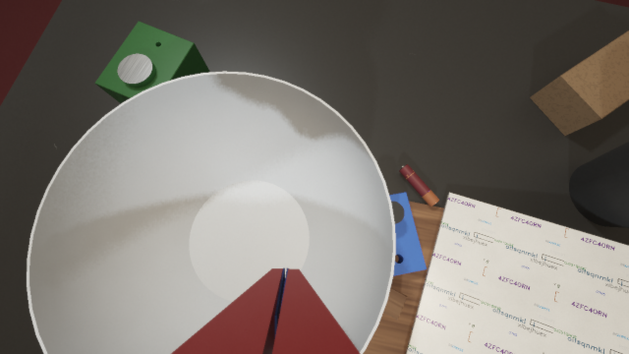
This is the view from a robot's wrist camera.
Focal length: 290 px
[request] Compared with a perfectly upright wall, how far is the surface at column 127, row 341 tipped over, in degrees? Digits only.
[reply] 23
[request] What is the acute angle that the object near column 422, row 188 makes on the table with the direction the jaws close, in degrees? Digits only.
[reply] 51
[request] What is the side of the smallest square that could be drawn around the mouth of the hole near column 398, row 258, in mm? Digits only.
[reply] 8
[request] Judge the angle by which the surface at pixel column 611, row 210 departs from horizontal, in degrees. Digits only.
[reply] 82
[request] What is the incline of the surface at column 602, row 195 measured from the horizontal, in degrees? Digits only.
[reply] 82
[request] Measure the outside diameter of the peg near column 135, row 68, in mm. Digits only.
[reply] 29
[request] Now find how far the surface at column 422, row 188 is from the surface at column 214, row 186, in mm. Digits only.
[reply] 191
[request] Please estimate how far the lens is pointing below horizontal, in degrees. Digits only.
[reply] 76
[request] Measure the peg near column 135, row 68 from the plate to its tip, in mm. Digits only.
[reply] 6
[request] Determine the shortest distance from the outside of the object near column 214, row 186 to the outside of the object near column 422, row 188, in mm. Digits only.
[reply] 74
